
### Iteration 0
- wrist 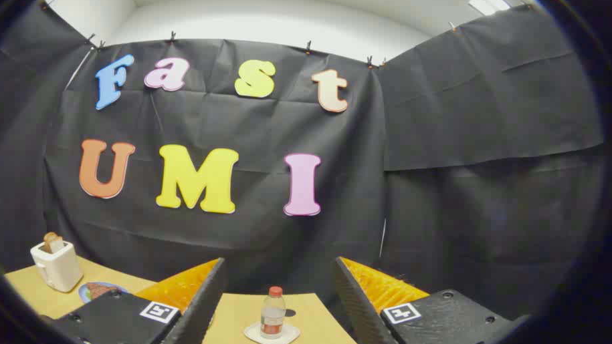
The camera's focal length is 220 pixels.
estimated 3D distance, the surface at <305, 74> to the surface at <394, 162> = 27.4 inches

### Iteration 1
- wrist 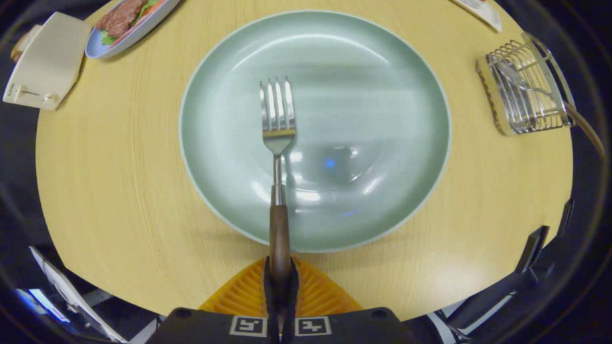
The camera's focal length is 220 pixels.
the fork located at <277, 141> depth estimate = 6.0 inches
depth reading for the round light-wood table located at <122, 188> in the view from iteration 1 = 6.6 inches
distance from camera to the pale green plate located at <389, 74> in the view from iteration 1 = 5.9 inches

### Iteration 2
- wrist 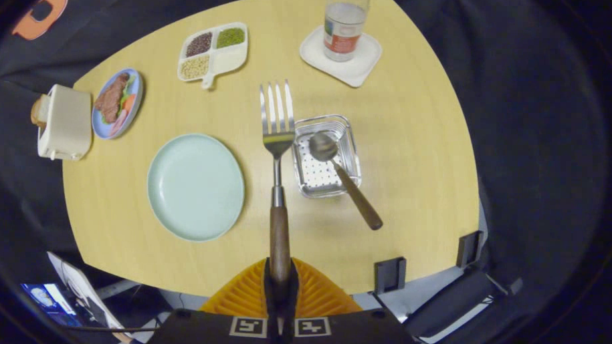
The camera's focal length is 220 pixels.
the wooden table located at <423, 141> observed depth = 12.8 inches
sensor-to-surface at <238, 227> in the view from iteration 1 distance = 5.5 inches

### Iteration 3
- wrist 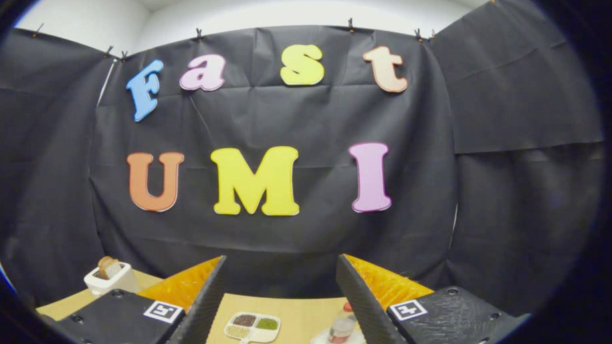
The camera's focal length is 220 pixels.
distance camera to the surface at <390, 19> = 33.8 inches
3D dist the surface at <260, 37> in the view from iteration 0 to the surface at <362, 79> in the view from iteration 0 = 26.4 inches
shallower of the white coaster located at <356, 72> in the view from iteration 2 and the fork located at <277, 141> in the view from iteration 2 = the fork
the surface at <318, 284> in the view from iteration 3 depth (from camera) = 31.4 inches
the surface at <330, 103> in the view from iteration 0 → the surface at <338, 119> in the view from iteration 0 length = 4.2 inches
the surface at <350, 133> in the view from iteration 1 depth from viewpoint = 6.2 inches
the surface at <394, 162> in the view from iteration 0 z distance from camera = 39.4 inches
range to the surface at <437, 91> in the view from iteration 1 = 5.4 inches
